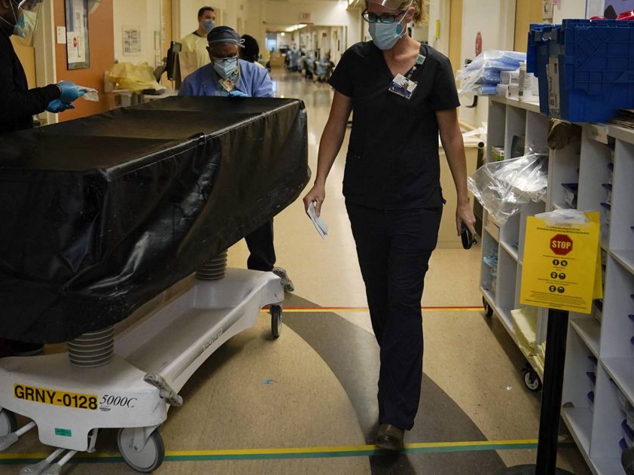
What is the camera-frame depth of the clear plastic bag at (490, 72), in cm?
367.4
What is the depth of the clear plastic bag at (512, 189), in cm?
301.4
